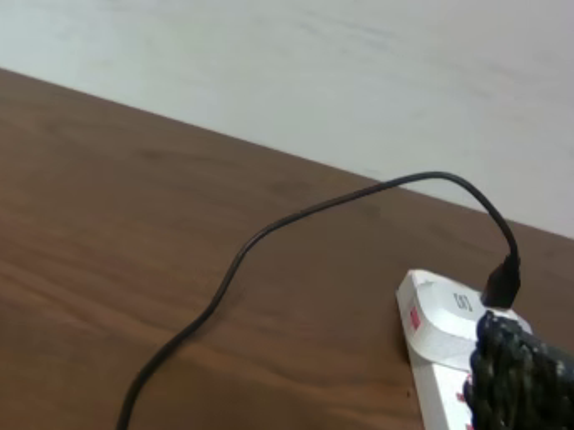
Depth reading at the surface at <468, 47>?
By my estimate, the surface at <468, 47> is 56.8 cm from the camera.

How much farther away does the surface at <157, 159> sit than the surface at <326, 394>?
The depth of the surface at <157, 159> exceeds that of the surface at <326, 394> by 18.7 cm.

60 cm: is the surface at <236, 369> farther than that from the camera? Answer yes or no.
no

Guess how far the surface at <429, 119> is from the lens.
By my estimate, the surface at <429, 119> is 60.5 cm from the camera.

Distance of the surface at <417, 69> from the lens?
The depth of the surface at <417, 69> is 58.1 cm.

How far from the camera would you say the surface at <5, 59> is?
The depth of the surface at <5, 59> is 58.9 cm.

